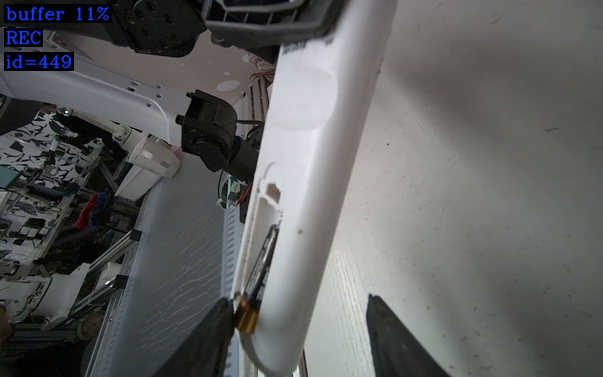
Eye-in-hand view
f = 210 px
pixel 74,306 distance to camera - 0.636m.
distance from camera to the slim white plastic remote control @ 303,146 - 0.075m.
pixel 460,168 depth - 0.209m.
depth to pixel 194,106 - 0.300m.
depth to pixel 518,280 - 0.155m.
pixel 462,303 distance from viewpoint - 0.168m.
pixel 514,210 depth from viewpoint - 0.173m.
